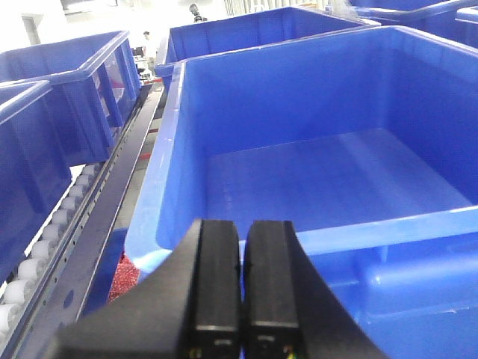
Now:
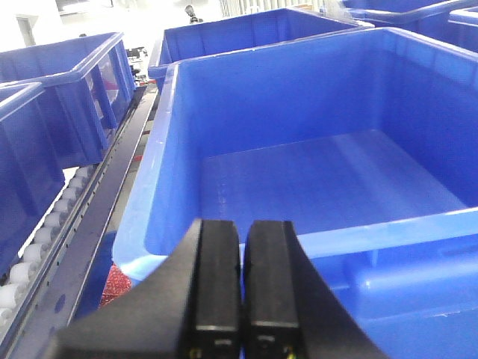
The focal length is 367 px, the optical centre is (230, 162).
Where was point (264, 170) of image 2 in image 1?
[270, 168]
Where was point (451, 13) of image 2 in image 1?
[458, 12]
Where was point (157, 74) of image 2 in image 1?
[163, 72]
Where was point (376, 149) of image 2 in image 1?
[382, 147]
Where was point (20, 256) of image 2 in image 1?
[28, 253]
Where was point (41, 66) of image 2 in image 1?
[48, 65]
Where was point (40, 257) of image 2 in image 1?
[48, 254]
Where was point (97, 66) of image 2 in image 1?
[103, 65]
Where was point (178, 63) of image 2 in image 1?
[184, 62]
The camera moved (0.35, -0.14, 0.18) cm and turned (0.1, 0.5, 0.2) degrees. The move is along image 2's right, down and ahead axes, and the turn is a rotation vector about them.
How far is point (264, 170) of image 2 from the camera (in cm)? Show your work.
Same point in image 1: (270, 168)
Lens distortion: small
Without the rotation = (270, 168) rotated by (-0.1, -0.5, -0.2) degrees = (267, 169)
Shift in x = 267 - 264 = 3 px, too small to triangulate
Estimated depth ≈ 54.9 cm
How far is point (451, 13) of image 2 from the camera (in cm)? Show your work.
Same point in image 1: (458, 12)
Lens distortion: small
Without the rotation = (458, 12) rotated by (-0.1, -0.5, -0.2) degrees = (453, 13)
Shift in x = 453 - 451 = 2 px, too small to triangulate
Estimated depth ≈ 56.7 cm
